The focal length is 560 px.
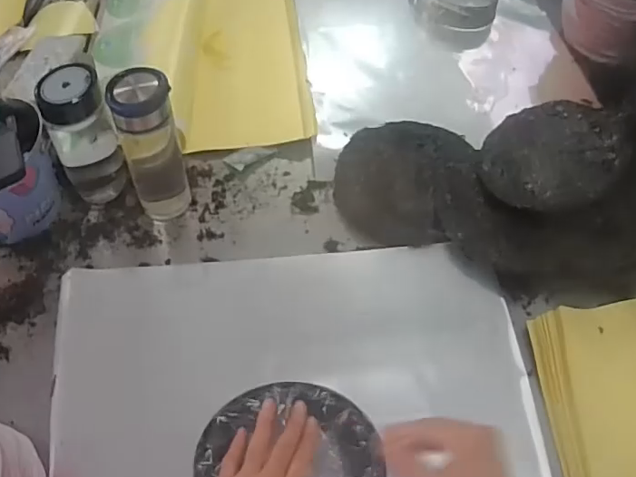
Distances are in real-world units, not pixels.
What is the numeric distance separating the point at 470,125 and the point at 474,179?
0.17 m

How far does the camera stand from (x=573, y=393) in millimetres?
550

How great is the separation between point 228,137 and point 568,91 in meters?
0.60

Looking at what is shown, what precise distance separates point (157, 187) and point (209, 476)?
337mm

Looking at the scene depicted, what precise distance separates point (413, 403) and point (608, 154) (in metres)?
0.38

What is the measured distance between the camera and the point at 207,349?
0.58 meters

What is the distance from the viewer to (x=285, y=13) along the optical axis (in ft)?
2.98

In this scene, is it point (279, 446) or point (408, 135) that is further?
point (408, 135)

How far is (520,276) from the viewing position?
2.023 ft

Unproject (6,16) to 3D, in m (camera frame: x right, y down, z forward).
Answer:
(-0.522, -0.377, 0.781)

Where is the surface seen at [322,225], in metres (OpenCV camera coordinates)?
(0.006, -0.016, 0.686)

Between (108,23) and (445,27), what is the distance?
1.960 feet

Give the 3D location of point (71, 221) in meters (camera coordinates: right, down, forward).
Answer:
(-0.317, -0.021, 0.668)

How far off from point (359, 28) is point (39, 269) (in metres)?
0.64

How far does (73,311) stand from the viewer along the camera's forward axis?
58.1cm

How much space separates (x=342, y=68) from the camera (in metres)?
0.83

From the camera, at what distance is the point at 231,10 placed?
912 mm

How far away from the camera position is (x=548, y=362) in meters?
0.58

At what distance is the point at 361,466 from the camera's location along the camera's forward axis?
1.592 feet
